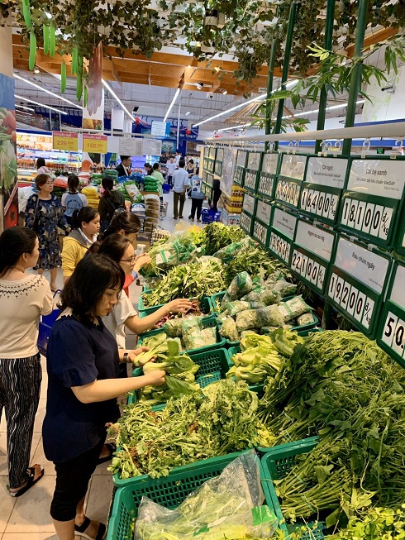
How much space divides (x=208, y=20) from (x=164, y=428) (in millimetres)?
3922

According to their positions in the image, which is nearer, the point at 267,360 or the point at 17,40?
the point at 267,360

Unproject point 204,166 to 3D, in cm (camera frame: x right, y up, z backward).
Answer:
(6, 281, -1095)

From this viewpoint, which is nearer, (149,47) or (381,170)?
(381,170)

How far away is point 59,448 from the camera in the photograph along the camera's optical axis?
80.5 inches

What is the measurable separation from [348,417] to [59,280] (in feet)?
22.8

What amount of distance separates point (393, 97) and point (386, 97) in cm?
19

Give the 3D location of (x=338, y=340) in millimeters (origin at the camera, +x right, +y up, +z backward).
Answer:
(787, -406, -2330)

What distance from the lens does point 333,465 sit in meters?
1.73

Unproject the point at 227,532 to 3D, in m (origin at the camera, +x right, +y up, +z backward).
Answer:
(0.09, -0.95, -1.45)

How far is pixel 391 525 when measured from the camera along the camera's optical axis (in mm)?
1449

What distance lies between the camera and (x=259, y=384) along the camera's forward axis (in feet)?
7.84

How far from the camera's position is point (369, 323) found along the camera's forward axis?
192 centimetres

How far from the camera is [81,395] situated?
1940 mm

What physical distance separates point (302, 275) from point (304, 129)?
2146 mm

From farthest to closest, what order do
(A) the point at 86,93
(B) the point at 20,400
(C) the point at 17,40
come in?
(C) the point at 17,40 → (A) the point at 86,93 → (B) the point at 20,400

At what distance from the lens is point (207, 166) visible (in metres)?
10.3

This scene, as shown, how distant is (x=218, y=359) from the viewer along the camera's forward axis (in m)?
2.89

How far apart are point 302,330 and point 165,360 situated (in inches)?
40.4

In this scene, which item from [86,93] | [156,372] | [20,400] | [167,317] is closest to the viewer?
[156,372]

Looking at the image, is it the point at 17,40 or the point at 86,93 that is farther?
the point at 17,40

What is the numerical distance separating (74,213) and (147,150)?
7921 millimetres

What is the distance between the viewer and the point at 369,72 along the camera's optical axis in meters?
2.59
